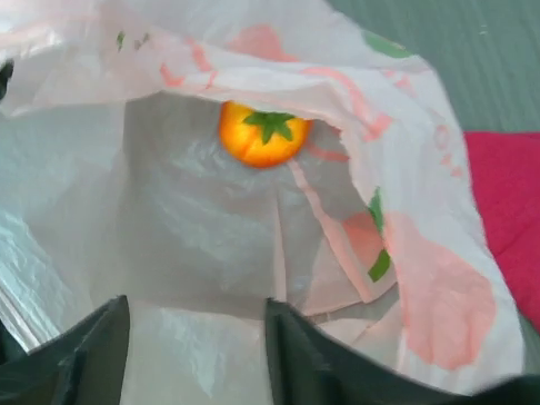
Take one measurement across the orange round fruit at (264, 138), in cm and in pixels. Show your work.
Real size ≈ 6.9 cm
Edges: (219, 129), (301, 147)
Size in the image = √((301 − 219)² + (147 − 129)²) = 84 px
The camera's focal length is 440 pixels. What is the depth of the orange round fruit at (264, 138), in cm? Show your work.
Depth = focal length × real size ÷ size in the image = 440 × 6.9 ÷ 84 = 36.1 cm
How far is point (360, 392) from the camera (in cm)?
7.1
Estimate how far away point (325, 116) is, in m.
0.233
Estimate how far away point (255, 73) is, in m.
0.238
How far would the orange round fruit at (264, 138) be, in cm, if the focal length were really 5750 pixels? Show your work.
Depth = focal length × real size ÷ size in the image = 5750 × 6.9 ÷ 84 = 472.3 cm
